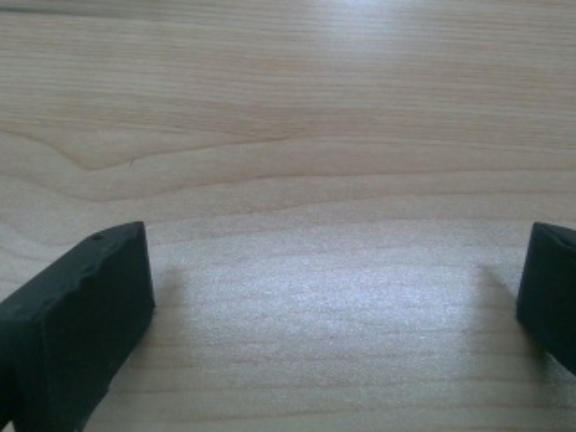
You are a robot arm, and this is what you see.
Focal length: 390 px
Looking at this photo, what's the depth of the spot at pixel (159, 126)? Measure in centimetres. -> around 12.7cm
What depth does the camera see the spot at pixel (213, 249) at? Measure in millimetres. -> around 108mm
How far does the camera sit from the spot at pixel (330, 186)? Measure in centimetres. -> around 11.6cm
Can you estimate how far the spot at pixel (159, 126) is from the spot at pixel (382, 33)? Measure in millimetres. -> around 88mm
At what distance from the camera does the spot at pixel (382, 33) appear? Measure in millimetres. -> around 144mm
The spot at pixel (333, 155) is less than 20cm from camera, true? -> yes
